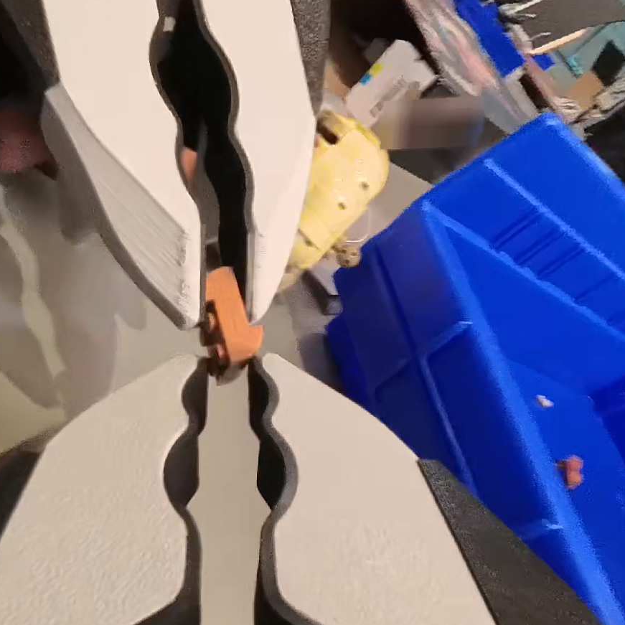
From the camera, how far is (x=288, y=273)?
25.1 cm

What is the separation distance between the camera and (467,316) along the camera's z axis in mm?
225

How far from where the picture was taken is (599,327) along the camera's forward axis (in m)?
0.382

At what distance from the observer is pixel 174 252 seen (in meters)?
0.125

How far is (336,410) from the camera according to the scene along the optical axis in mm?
107

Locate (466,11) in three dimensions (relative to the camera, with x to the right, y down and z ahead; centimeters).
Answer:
(56.8, -114.5, 259.2)

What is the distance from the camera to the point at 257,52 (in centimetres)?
15.2

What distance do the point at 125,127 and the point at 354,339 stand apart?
154 mm

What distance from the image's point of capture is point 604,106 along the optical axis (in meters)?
4.359

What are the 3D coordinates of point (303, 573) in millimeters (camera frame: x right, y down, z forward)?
(-1, 34, 72)

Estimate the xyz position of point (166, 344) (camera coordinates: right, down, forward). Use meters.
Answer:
(-0.056, 0.013, 0.214)

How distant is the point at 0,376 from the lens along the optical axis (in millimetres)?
156

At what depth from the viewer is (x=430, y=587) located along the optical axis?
0.072 metres
